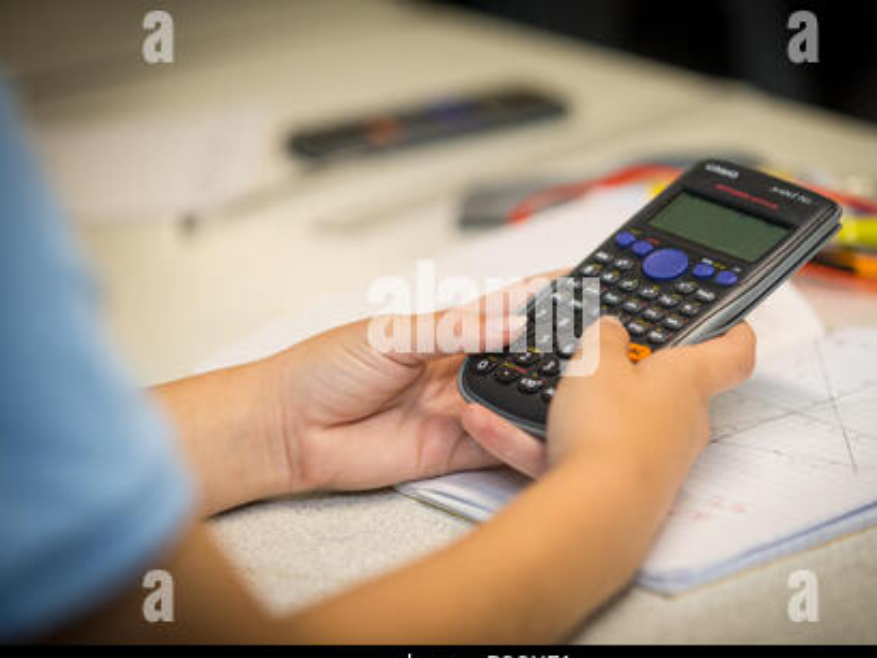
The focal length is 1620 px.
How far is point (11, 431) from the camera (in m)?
0.441
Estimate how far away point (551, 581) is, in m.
0.554
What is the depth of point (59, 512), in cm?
44.2
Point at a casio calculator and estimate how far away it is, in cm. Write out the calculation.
Location: (660, 280)
Endpoints: (467, 396), (815, 194)
Size in pixels = sqrt((815 - 467)**2 + (396 - 194)**2) = 402 px
Actual size ~ 16.8 cm
Depth = focal length * actual size / size in pixels = 1620 * 16.8 / 402 = 67.7 cm
